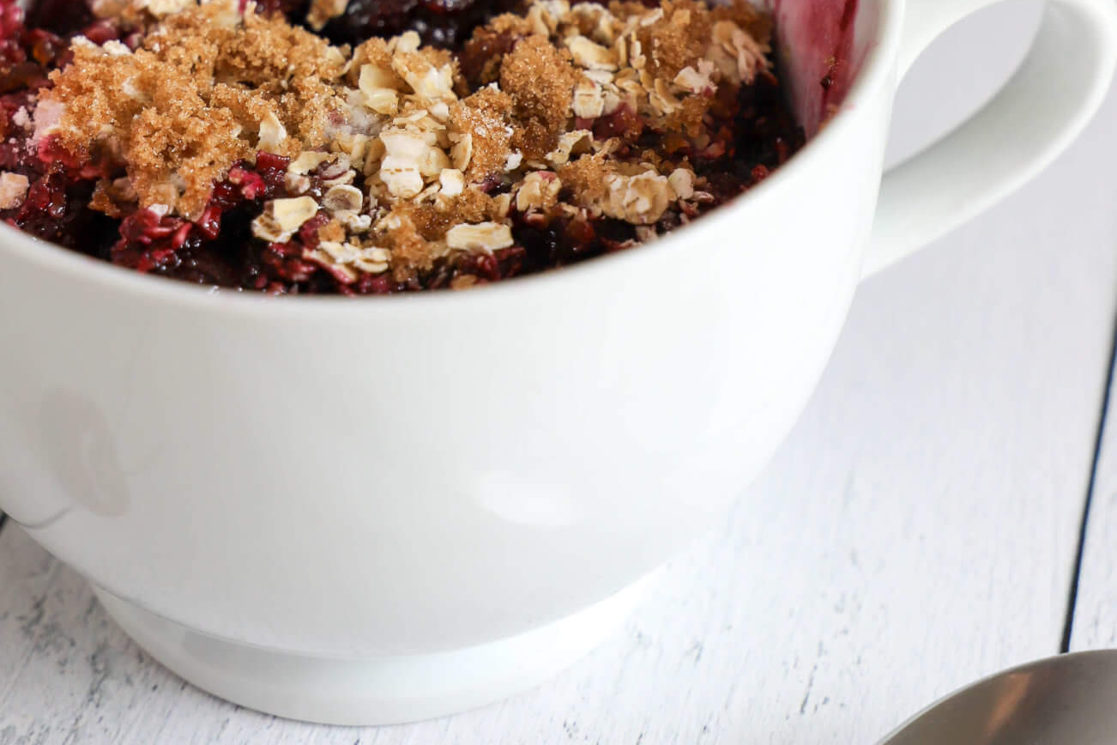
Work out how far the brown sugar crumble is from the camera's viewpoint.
About 34.4 cm.
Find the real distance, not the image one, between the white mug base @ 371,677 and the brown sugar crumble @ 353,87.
About 5.9 cm.
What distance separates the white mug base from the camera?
About 33.0 cm.
